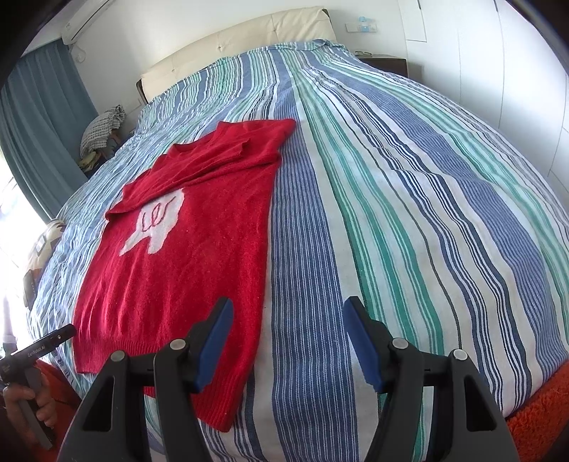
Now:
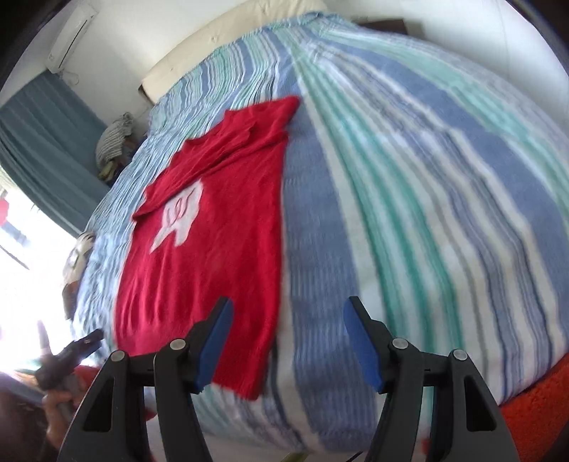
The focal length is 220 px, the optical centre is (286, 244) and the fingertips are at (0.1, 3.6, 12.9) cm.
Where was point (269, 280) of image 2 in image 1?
[251, 306]
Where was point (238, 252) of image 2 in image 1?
[218, 270]
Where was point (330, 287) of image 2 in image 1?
[316, 321]
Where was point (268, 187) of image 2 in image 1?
[257, 207]
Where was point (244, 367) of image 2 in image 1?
[216, 396]
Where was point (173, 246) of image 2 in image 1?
[146, 253]
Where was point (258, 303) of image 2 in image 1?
[236, 329]
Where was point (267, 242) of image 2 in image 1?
[251, 265]
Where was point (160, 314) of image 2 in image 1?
[124, 324]
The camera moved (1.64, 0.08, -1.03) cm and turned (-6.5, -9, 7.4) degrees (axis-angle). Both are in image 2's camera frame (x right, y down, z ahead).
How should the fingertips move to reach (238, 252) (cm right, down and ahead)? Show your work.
Match in image 1: (218, 270)
Lens distortion: too large to triangulate
Depth by eye ≈ 19.4 cm
Right of the camera = (x − centre x) × depth ÷ focal length = (238 − 286) × 19.4 ÷ 220 = -4.2 cm
Down from the camera = (y − centre y) × depth ÷ focal length = (252 − 244) × 19.4 ÷ 220 = 0.7 cm
Offset = (right, down, depth) − fingertips = (-4.2, 0.7, 19.4) − (0.1, 3.6, 12.9) = (-4.3, -2.9, 6.5) cm
Would closing now pinch that exact spot? no
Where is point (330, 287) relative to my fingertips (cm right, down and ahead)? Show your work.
Match in image 1: (316, 321)
Lens distortion: small
Corrected for the turn = (316, 321) rotated by (6.5, 9, -7.4) degrees = (359, 290)
Shift in x = 359 − 330 = 29 px
Pixels from centre = 359 − 286 = 73 px
Depth = (focal length × move right − pixels from centre × move ahead) ÷ shift = (220 × 1.64 − 73 × (-1.03)) ÷ 29 = (360.8 − (-75.19)) ÷ 29 = 435.99 ÷ 29 = 15.0 cm
Right of the camera ≈ 3.1 cm
Down from the camera ≈ 3.1 cm
Offset = (right, down, depth) − fingertips = (3.1, 3.1, 15.0) − (0.1, 3.6, 12.9) = (3.0, -0.5, 2.1) cm
Would closing now pinch that exact spot? no
